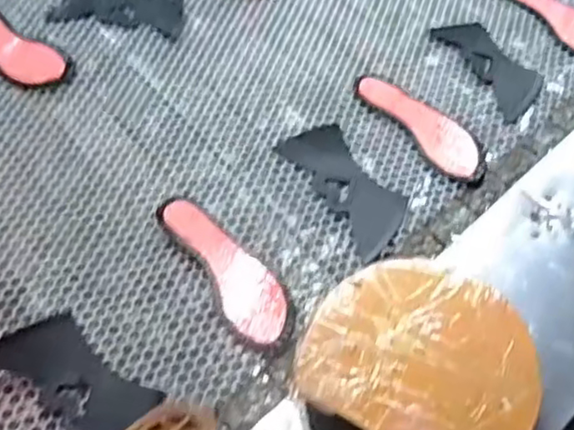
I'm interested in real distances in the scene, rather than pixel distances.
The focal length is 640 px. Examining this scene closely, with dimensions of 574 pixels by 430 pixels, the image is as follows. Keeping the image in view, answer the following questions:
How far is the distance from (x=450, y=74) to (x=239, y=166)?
340 millimetres

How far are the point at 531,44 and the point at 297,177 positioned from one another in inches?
17.06

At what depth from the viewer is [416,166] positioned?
0.866 m

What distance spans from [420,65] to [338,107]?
147 millimetres

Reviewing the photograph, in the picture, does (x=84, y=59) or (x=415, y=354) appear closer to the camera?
(x=415, y=354)

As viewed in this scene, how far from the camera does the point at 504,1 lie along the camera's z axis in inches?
39.26

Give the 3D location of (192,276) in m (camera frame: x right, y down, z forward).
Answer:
(-0.107, 0.072, 0.830)

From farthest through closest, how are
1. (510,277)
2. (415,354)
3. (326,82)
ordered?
(326,82)
(510,277)
(415,354)

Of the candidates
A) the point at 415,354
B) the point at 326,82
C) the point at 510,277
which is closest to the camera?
the point at 415,354

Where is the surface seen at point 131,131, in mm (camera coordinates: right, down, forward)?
(-207, -119, 956)

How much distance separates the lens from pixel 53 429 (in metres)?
0.772

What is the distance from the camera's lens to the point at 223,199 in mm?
880

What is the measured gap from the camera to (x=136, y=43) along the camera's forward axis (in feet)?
3.376

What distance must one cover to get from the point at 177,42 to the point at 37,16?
0.219 m

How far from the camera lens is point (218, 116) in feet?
3.127

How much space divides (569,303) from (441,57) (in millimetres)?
430

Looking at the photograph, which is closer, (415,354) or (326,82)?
(415,354)

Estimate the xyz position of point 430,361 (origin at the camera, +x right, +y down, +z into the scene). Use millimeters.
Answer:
(149, 150, 655)

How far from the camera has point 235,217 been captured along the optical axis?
0.864 m

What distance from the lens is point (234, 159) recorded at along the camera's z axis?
0.911 metres

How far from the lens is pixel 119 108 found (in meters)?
0.975

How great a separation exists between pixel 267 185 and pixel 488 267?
0.312 m

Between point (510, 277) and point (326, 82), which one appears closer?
point (510, 277)
